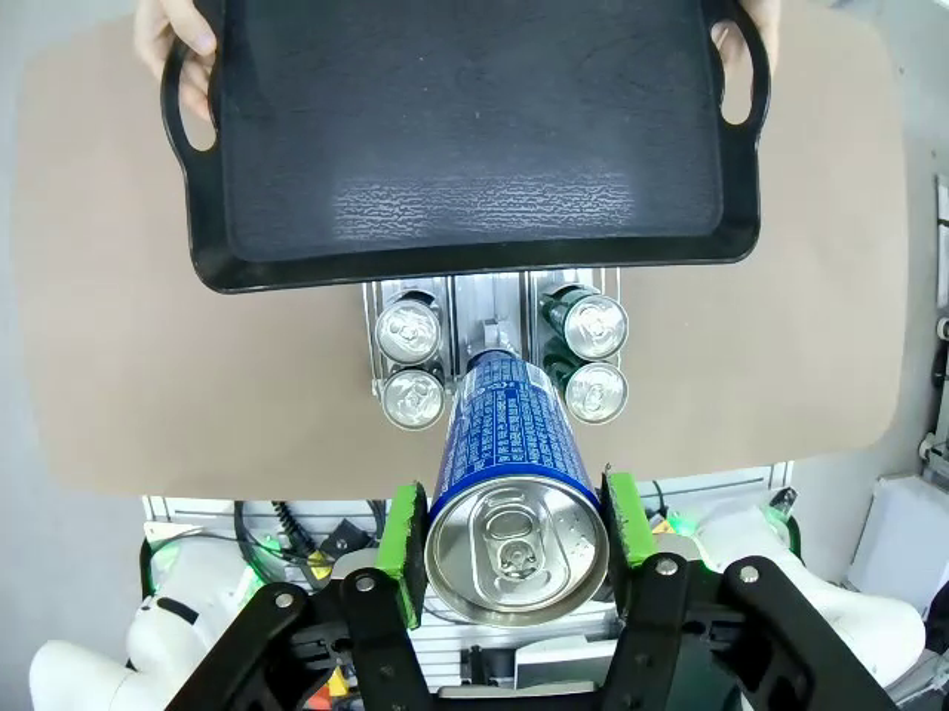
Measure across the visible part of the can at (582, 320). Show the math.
Actual span ≈ 4.8 cm
Endpoints: (564, 337), (610, 297)
Span in the image = √((610 - 564)² + (337 - 297)²) = 61 px
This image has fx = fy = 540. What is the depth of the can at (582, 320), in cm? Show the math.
Distance = focal length · actual span / span in the image = 540 · 4.8 / 61 = 42.5 cm
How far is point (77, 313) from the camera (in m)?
0.52
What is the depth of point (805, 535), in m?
1.68
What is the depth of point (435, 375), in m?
0.45
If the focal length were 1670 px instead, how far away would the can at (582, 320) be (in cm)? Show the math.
Distance = focal length · actual span / span in the image = 1670 · 4.8 / 61 = 131.4 cm
